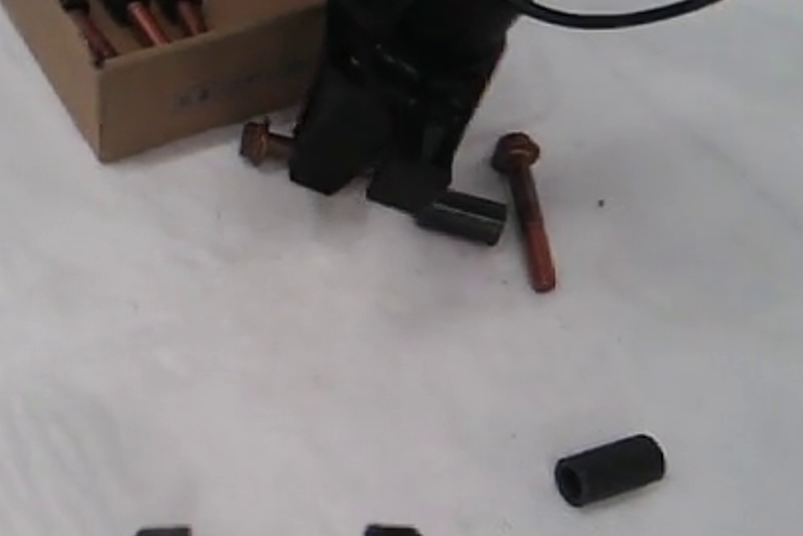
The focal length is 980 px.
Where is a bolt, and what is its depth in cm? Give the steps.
Location: (514, 159)
Edges: (513, 135), (532, 287)
Apparent span = √((532 − 513)² + (287 − 135)²) = 153 px
Physical span ≈ 6.7 cm
Distance from the camera = focal length × physical span / apparent span = 980 × 6.7 / 153 = 42.9 cm
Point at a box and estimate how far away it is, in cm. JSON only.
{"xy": [150, 99], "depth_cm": 37.6}
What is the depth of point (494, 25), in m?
0.31
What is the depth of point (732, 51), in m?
0.49
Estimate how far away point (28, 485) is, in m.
0.32
